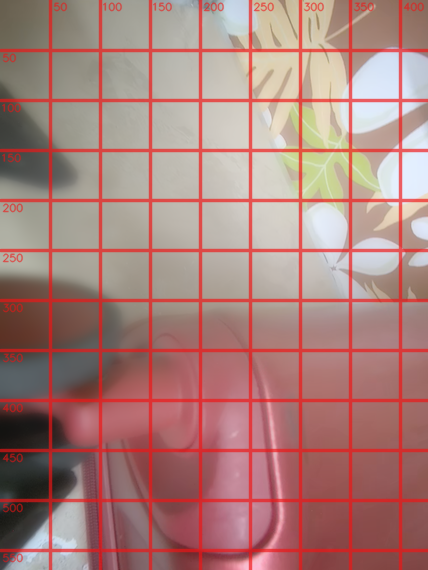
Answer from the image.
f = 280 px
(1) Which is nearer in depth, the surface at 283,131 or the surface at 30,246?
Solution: The surface at 30,246
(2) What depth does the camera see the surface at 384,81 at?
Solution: 40.7 centimetres
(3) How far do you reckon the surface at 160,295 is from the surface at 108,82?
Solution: 25.8 centimetres
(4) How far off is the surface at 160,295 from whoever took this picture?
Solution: 34.1 centimetres
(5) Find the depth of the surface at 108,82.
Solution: 37.8 centimetres
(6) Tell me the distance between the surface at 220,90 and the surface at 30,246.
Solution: 35.6 centimetres
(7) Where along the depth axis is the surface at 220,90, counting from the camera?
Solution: 47.2 centimetres
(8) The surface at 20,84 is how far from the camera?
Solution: 32.3 centimetres
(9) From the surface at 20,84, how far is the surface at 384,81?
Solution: 40.2 centimetres
